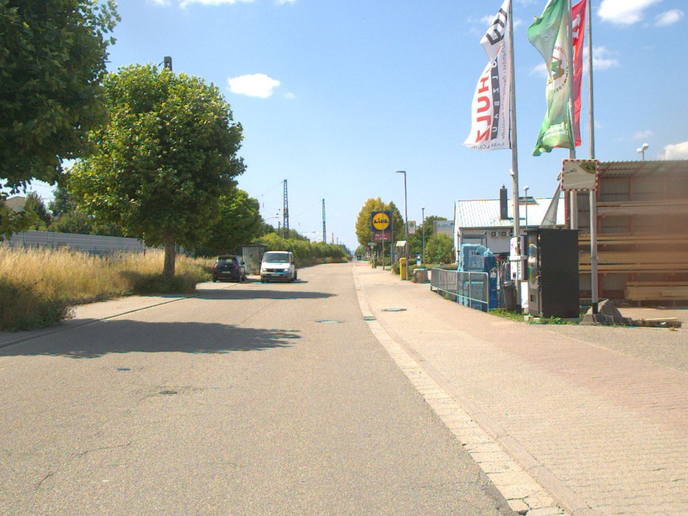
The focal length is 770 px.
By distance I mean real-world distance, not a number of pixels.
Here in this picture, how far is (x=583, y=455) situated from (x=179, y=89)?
28944 mm

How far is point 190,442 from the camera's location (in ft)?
21.9

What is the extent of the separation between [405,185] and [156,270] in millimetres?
16872

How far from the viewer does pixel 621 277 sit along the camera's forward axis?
3469 centimetres

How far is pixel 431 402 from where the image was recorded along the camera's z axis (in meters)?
8.52

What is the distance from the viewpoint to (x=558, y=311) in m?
16.9

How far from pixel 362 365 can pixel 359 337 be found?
4330 mm

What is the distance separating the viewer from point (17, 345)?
13.8 meters

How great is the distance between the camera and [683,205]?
3315cm

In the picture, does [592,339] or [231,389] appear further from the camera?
[592,339]

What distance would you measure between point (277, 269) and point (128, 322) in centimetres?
2816

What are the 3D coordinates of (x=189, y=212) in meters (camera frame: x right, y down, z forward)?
(-6.51, -1.84, 32.54)

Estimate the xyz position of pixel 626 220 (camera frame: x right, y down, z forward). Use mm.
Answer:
(12696, -1588, 34687)

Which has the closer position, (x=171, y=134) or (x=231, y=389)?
(x=231, y=389)

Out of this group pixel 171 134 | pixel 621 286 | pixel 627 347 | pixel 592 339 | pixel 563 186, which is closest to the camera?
pixel 627 347

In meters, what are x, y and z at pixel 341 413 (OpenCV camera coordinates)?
(-0.03, 1.51, 7.87)

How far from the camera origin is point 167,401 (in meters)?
8.37

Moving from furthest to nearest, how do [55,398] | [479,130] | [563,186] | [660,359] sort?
[479,130], [563,186], [660,359], [55,398]

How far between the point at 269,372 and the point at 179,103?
23363mm

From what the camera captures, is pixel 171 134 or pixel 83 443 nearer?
pixel 83 443

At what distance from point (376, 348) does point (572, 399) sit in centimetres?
588

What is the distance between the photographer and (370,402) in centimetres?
842

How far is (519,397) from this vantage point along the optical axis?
334 inches
